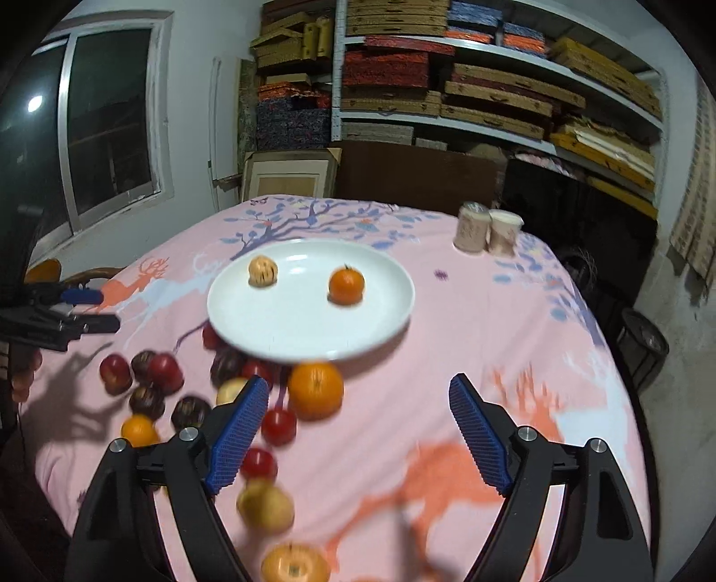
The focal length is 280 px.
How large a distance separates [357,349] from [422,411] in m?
0.082

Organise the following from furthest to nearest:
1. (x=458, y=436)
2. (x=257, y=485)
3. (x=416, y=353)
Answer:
(x=416, y=353) → (x=458, y=436) → (x=257, y=485)

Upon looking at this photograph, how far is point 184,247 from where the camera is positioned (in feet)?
1.549

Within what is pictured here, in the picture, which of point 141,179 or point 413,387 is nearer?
point 413,387

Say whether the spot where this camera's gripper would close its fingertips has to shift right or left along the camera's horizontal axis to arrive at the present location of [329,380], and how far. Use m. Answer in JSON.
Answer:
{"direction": "left", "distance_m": 0.026}

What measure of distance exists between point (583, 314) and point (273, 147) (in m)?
1.825

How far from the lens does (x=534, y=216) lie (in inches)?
42.03

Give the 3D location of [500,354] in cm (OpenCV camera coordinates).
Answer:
(16.2, 5.7, 28.3)

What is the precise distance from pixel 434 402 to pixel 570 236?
1318mm

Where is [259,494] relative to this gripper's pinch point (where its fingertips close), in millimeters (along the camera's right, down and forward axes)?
(-64, 81, 5)

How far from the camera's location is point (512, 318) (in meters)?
0.341

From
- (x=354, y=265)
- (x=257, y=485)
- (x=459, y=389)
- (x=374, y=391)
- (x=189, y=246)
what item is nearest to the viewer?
(x=459, y=389)

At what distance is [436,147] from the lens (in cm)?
121.6

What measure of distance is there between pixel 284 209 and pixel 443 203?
3.040 ft

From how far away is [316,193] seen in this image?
1417 mm

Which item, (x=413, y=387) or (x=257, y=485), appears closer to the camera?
(x=257, y=485)

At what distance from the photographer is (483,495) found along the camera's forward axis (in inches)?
6.40

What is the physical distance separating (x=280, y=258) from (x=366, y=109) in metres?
1.235

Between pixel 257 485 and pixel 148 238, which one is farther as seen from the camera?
pixel 148 238

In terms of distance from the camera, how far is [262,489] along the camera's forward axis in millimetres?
138

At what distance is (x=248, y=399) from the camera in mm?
90

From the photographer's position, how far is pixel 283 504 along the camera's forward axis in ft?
0.446

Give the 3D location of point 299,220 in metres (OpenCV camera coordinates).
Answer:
(-0.139, -0.193, 0.600)

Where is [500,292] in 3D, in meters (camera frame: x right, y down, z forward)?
(0.223, -0.020, 0.397)

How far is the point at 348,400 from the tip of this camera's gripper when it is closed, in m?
0.124

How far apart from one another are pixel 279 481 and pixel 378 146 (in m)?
1.466

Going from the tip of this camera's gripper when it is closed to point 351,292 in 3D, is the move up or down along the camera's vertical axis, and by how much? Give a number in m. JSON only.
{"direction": "up", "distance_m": 0.052}
